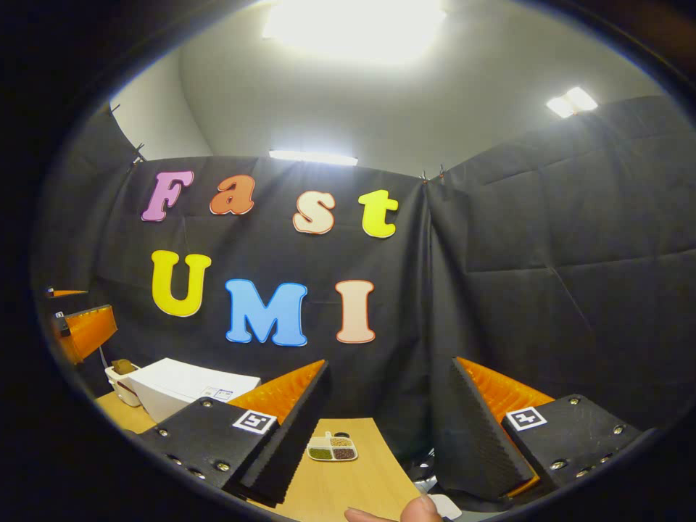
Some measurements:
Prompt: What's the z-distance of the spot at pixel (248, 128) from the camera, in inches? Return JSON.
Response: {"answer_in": 73.6}

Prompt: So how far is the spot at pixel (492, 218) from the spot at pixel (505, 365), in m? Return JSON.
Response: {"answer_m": 0.552}

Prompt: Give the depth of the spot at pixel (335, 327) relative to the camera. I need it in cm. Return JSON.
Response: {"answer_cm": 91.1}

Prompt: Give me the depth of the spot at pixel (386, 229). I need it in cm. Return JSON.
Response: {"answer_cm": 108.7}

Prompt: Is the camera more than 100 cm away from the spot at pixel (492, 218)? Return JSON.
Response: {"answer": false}

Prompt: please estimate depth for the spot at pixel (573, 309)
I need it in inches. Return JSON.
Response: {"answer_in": 13.2}

